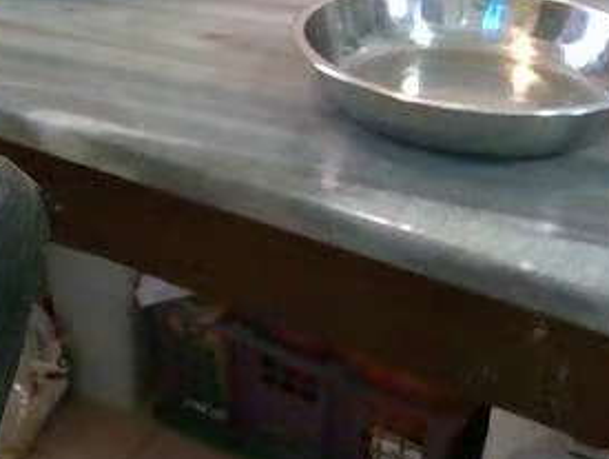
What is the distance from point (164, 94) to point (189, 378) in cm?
81.5

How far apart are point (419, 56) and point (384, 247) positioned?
139 millimetres

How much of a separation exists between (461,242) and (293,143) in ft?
0.304

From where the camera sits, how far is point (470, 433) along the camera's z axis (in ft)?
3.408

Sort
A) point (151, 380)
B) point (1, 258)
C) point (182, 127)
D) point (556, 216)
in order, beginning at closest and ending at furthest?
1. point (1, 258)
2. point (556, 216)
3. point (182, 127)
4. point (151, 380)

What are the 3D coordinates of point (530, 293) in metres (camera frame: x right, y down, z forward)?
(0.076, 0.021, 0.308)

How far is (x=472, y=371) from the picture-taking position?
1.150 ft

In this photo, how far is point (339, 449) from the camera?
1107 millimetres

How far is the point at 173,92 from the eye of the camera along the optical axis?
0.416 m

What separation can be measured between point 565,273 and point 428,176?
73 millimetres

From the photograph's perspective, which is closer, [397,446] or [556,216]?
[556,216]

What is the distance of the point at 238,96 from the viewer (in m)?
0.413

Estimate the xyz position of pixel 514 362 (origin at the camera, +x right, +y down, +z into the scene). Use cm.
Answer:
(7.7, 4.8, 33.7)

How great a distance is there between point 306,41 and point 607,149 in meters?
0.135

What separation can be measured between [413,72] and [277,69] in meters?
0.066

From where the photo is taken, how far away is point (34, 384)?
3.774 ft

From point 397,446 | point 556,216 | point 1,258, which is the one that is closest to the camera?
point 1,258

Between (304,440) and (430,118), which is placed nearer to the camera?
(430,118)

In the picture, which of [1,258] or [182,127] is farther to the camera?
[182,127]

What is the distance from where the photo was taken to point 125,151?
14.78 inches

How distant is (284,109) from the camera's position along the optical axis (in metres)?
0.403

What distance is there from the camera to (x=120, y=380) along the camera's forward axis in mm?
1205

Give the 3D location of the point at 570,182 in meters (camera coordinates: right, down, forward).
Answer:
(0.103, -0.018, 0.353)
